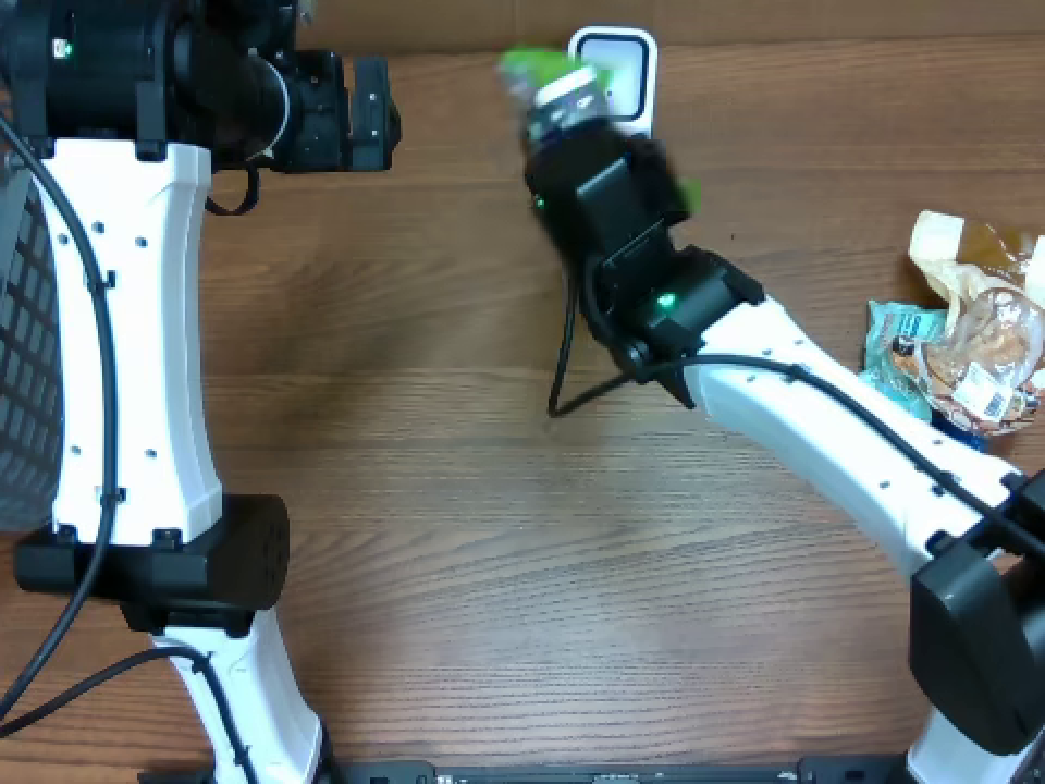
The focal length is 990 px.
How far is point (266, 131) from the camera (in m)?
0.55
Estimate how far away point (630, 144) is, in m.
0.70
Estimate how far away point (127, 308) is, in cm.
42.8
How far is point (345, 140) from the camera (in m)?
0.58
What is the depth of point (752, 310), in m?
0.56
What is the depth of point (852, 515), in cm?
50.7
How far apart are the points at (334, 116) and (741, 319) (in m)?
0.26
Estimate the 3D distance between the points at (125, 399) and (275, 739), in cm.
29.4
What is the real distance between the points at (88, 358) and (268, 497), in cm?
13.1
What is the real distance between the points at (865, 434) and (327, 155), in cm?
33.8
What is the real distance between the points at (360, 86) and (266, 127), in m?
0.08
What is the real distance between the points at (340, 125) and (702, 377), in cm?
25.4
